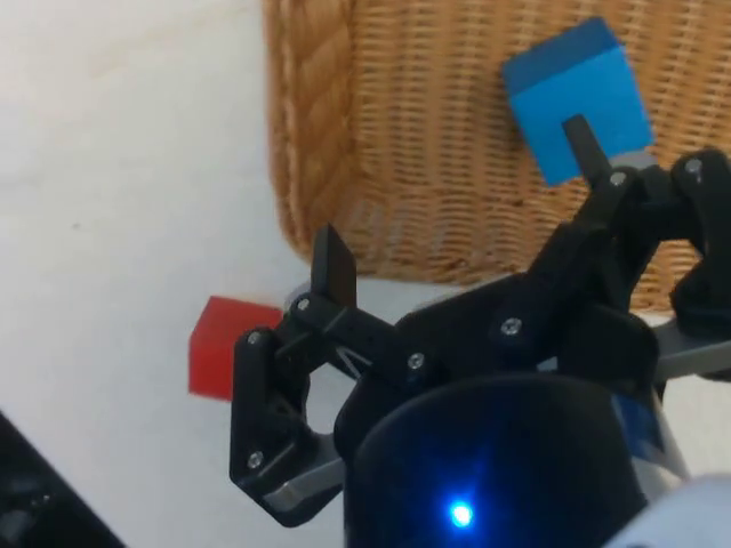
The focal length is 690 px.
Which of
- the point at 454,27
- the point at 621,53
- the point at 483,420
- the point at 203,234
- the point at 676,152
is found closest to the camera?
the point at 483,420

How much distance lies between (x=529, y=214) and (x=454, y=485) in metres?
0.30

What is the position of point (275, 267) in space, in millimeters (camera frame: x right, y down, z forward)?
(-61, -12, 456)

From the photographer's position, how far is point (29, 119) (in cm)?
41.5

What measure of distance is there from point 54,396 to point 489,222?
1.231ft

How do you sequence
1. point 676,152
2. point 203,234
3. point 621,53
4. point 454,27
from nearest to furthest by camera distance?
point 621,53
point 454,27
point 676,152
point 203,234

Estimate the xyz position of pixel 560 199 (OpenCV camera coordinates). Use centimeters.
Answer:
(10.8, -4.9, 39.0)

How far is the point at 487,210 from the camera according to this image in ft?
1.29

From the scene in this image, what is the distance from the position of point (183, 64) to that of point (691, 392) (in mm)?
386

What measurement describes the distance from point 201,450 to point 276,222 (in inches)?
9.15

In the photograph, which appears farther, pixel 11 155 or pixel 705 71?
pixel 11 155

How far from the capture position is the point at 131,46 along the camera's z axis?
15.05 inches

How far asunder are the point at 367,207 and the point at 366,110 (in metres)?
0.05

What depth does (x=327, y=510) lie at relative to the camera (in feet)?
1.94

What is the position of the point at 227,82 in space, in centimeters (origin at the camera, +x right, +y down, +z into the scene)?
(-7.8, -11.3, 38.8)

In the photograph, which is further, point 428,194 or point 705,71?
point 428,194

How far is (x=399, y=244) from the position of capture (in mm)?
385

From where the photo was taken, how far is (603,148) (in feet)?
1.03

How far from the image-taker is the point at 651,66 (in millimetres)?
346

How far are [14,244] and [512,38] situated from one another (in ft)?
1.14

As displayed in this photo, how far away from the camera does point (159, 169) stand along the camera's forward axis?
0.42 metres

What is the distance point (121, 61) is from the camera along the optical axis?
38.8cm

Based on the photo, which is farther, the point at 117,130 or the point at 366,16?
the point at 117,130
